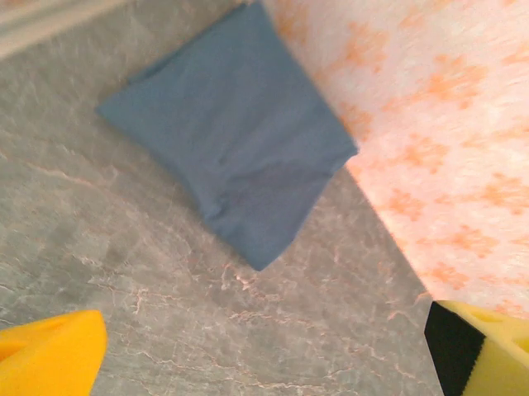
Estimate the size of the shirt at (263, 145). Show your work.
True span ≈ 21.2 cm
Endpoints: (173, 52), (316, 200)
Span in the image = √((316 - 173)² + (200 - 52)²) = 206 px
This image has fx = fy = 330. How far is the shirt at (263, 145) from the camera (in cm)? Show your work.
Depth = focal length × true span / span in the image = 330 × 21.2 / 206 = 34.0 cm
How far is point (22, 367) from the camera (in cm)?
6.3
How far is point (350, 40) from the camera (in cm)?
34.5
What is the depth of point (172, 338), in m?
0.305
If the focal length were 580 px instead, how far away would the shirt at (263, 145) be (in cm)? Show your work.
Depth = focal length × true span / span in the image = 580 × 21.2 / 206 = 59.7 cm
